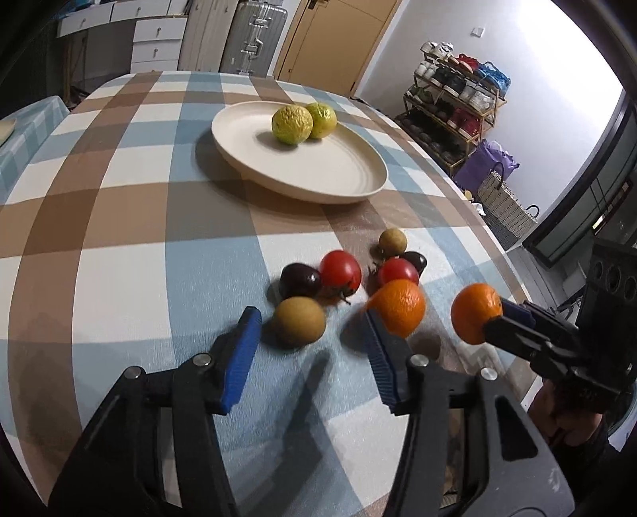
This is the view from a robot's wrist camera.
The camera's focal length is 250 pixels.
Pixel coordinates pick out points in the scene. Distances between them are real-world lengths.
(1) Judging from the image, how far is the spot at pixel (238,131) from the spot at pixel (330,198)?
Solution: 168 mm
(2) Please determine how far apart the spot at pixel (361,308) and the spot at pixel (344,132) are.
Solution: 290 mm
(3) Estimate the true distance between the spot at pixel (241,301) and the spot at pixel (455,69).
Solution: 2259 mm
